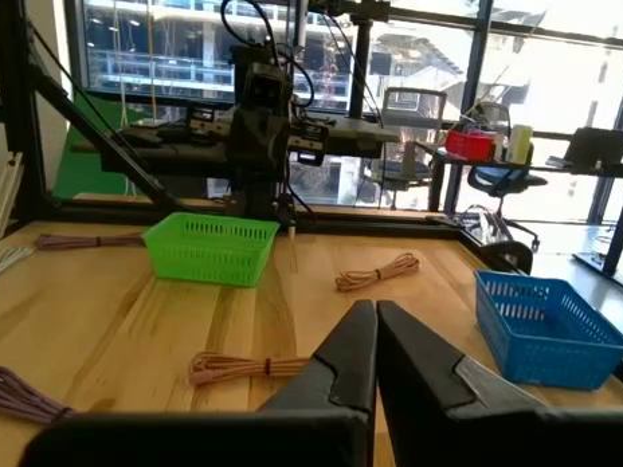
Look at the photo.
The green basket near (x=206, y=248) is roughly 15 cm across.
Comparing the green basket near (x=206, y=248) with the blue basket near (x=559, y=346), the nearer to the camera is the blue basket.
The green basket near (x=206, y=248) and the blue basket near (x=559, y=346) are 39 cm apart.
